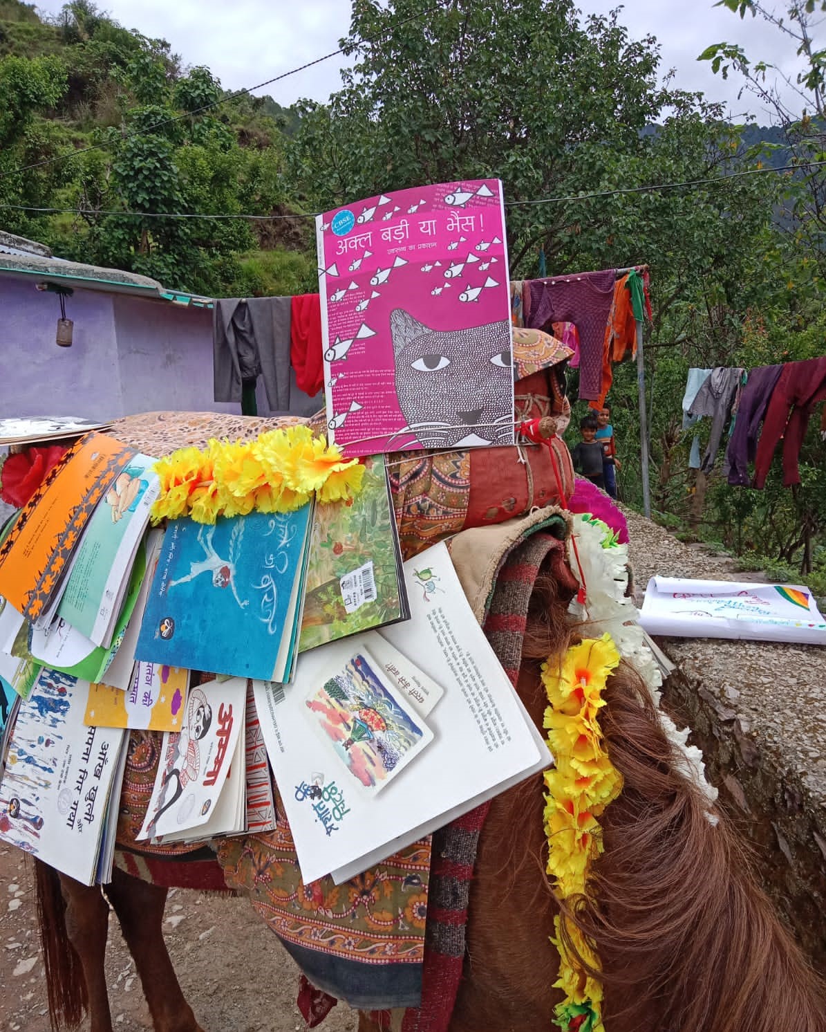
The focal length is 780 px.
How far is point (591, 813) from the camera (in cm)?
65.8
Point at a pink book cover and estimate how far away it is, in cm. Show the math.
Pixel: (417, 320)
Edge pixels: (415, 448), (421, 188)
Size in pixels = sqrt((421 - 415)**2 + (448 - 188)**2) = 260 px
Physical size ~ 25.2 cm
Distance from the camera = focal length * physical size / size in pixels = 780 * 25.2 / 260 = 75.6 cm
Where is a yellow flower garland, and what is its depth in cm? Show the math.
Pixel: (253, 477)
Edge pixels: (162, 487), (360, 465)
Size in pixels = sqrt((360 - 162)**2 + (487 - 465)**2) = 199 px
Physical size ~ 19.8 cm
Distance from the camera = focal length * physical size / size in pixels = 780 * 19.8 / 199 = 77.6 cm
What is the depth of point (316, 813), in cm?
68.8
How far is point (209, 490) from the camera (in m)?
0.79
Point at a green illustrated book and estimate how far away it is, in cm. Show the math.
Pixel: (354, 564)
Edge pixels: (337, 639), (379, 455)
Size in pixels = sqrt((379 - 337)**2 + (639 - 455)**2) = 189 px
Physical size ~ 17.6 cm
Distance from the camera = focal length * physical size / size in pixels = 780 * 17.6 / 189 = 72.6 cm
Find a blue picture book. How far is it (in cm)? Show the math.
Pixel: (228, 595)
Edge pixels: (166, 664), (310, 507)
Size in pixels = sqrt((310 - 166)**2 + (664 - 507)**2) = 213 px
Physical size ~ 21.2 cm
Distance from the camera = focal length * physical size / size in pixels = 780 * 21.2 / 213 = 77.6 cm
